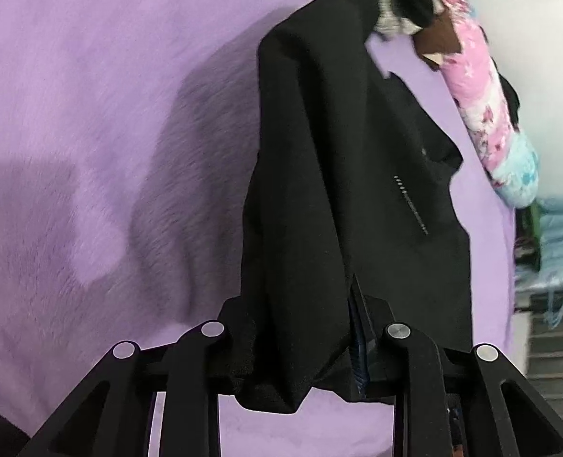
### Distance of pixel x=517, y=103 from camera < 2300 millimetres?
yep

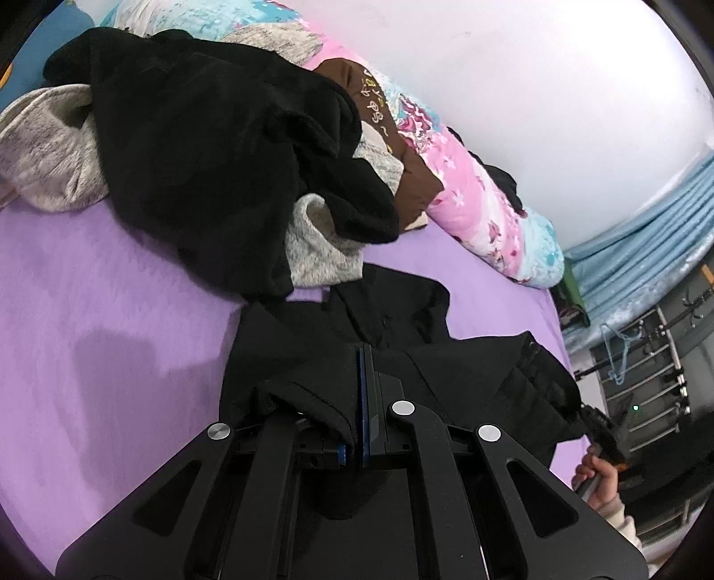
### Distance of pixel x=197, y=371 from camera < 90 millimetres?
nope

